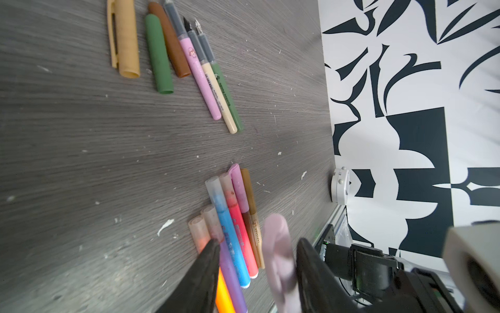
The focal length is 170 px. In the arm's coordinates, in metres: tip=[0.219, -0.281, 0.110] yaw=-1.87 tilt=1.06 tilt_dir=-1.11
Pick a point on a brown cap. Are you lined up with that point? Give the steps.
Brown cap: at (176, 53)
Going straight down, the gripper lands at: (255, 250)
Gap right in the picture ≈ -0.008 m
Gap up in the picture ≈ 0.146 m
Picture right, in the arm's axes = (cos(yaw), sin(yaw)) = (cos(-1.87), sin(-1.87)) = (-0.295, -0.956)
Picture up, in the arm's axes = (-sin(yaw), cos(yaw)) = (0.956, -0.295)
Move = gap right × picture right + gap up × picture up = -0.008 × (-0.295, -0.956) + 0.146 × (0.956, -0.295) = (0.142, -0.035) m
New position = tip + move = (0.219, -0.281) + (0.142, -0.035) = (0.361, -0.316) m
Length of the move = √(0.142² + (-0.035)²) = 0.146 m
Lined up (within 0.02 m)? 0.146 ≥ 0.02, so no
